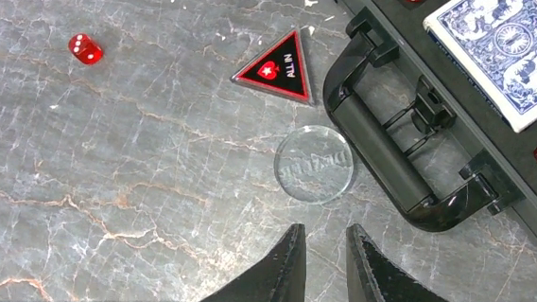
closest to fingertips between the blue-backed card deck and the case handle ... The case handle.
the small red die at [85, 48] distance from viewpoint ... 325 mm.
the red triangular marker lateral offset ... 41 mm to the left.
